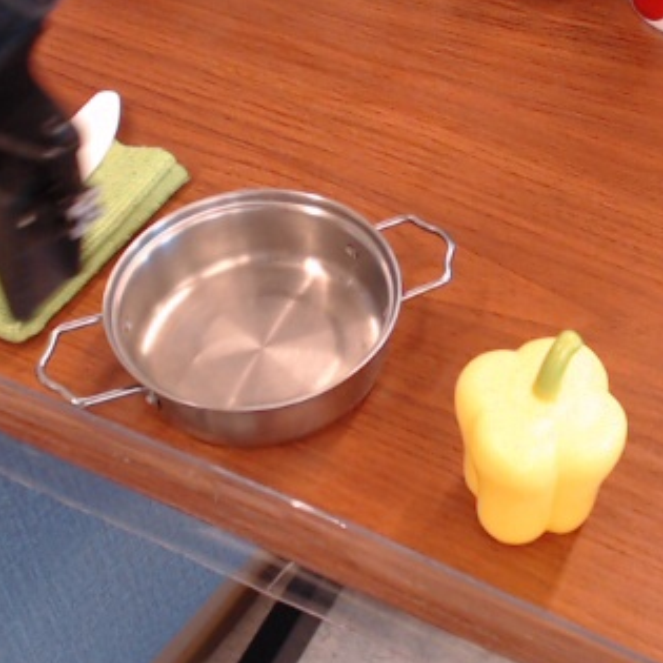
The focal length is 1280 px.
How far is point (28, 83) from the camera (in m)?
0.312
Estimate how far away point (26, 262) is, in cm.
32.3
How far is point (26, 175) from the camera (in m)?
0.309
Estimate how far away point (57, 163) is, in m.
0.307
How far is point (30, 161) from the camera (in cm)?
30.8
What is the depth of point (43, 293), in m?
0.346
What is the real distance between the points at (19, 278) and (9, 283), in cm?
0.7
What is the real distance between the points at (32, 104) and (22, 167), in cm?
1.6
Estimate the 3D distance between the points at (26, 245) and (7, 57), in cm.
4.7
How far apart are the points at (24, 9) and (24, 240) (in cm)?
6.0
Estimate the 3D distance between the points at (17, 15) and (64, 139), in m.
0.046
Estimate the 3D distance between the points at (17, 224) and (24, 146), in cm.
1.9
